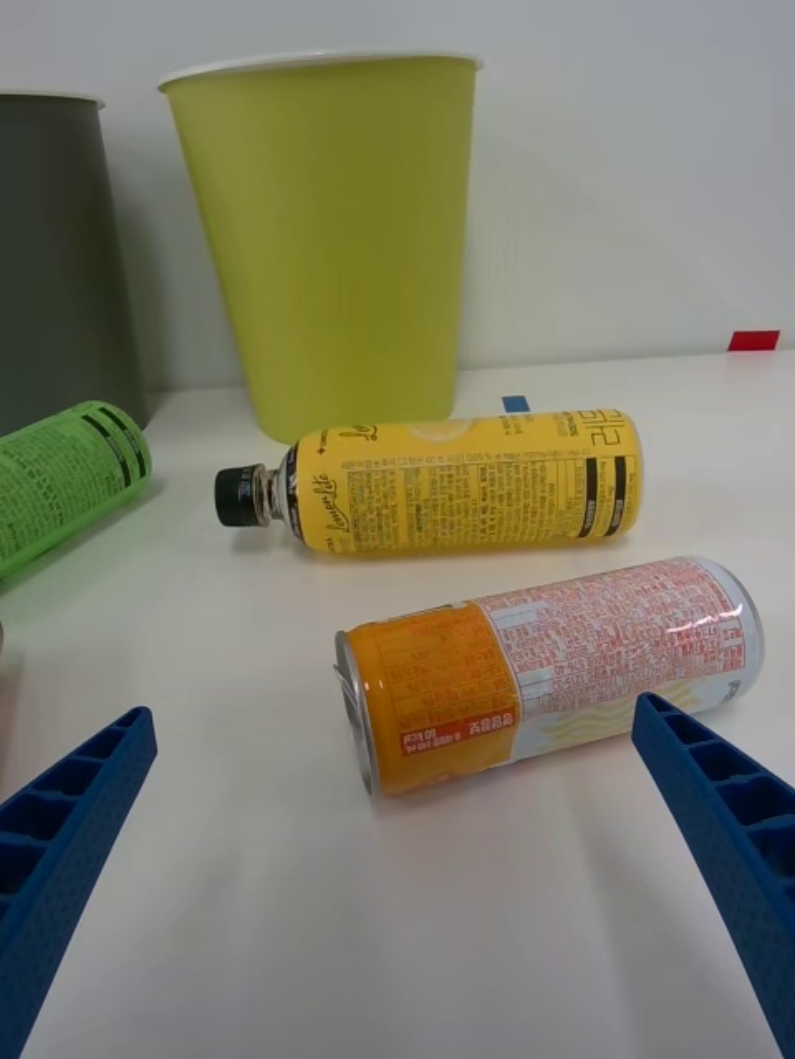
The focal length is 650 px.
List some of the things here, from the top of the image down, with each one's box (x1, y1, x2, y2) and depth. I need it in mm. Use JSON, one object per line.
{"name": "yellow trash bin", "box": [161, 53, 479, 442], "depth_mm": 370}
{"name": "dark gray trash bin", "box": [0, 93, 147, 435], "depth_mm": 451}
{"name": "green bottle", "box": [0, 402, 151, 579], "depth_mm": 346}
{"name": "yellow plastic bottle", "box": [215, 409, 643, 554], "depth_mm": 300}
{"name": "orange and white can", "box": [336, 558, 764, 794], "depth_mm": 186}

